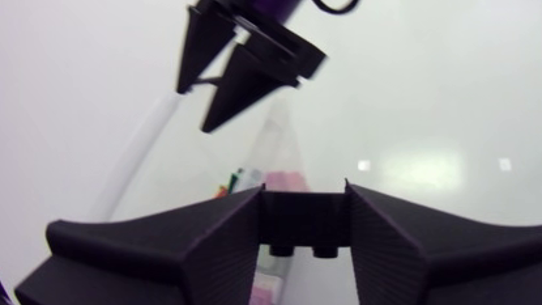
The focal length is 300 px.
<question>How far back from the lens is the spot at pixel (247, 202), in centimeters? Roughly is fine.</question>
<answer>about 9 cm</answer>
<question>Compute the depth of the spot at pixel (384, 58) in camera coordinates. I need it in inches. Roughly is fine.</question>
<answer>about 20 in</answer>
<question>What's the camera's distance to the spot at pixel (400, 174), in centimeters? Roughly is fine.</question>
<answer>about 36 cm</answer>
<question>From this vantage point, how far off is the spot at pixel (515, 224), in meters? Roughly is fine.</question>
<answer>about 0.25 m</answer>
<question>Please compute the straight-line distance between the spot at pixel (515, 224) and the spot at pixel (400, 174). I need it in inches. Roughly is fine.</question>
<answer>about 7 in</answer>
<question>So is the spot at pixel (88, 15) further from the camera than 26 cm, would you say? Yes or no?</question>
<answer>yes</answer>
